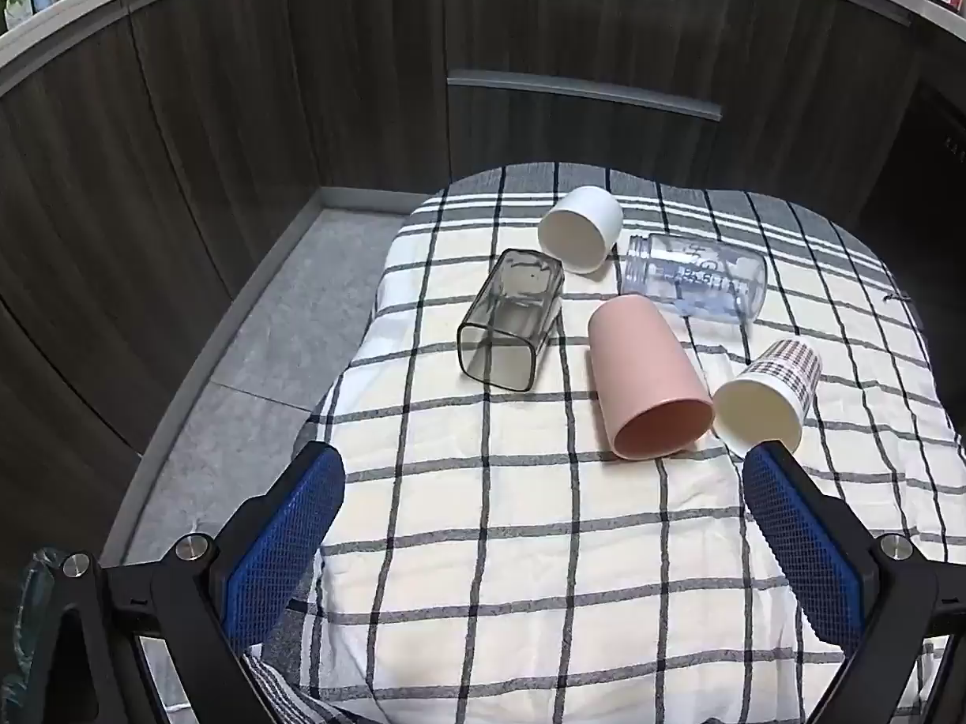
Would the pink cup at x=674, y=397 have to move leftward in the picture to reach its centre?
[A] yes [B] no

A

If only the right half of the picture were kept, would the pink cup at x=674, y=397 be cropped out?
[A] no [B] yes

A

